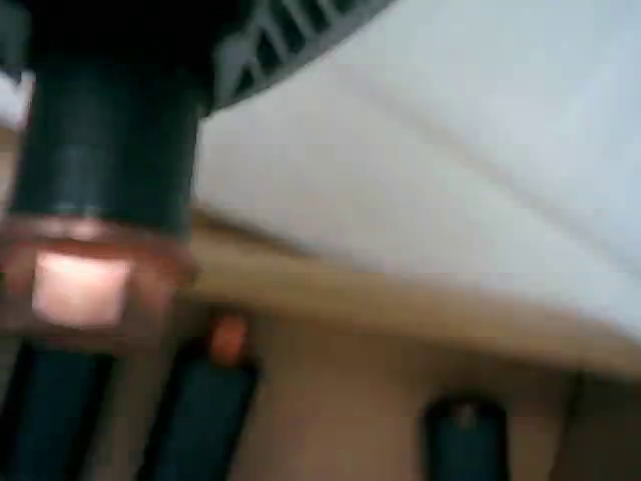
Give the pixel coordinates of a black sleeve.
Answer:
[108, 139]

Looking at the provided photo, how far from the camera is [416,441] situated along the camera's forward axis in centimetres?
20.7
